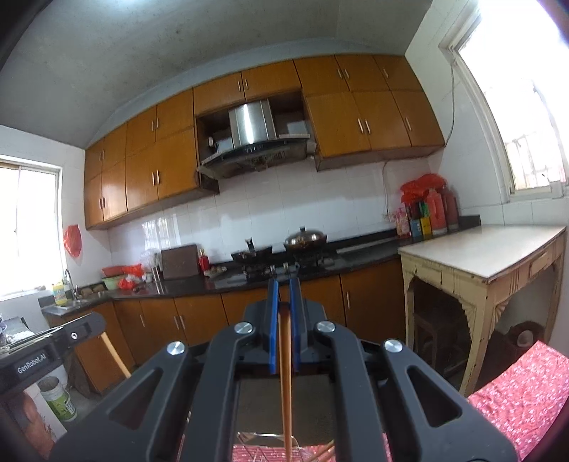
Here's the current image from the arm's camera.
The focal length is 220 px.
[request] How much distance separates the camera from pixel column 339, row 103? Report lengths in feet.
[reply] about 4.6 ft
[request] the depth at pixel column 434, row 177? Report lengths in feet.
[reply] about 5.0 ft
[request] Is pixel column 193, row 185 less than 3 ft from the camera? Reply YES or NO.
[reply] NO
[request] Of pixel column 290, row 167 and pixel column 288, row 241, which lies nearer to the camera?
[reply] pixel column 288, row 241
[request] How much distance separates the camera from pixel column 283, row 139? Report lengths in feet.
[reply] about 4.4 ft
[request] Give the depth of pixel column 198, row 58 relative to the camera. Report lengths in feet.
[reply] about 4.5 ft
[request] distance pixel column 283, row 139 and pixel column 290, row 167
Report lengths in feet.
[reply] about 1.5 ft
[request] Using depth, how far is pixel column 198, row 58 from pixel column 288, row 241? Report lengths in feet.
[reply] about 5.9 ft
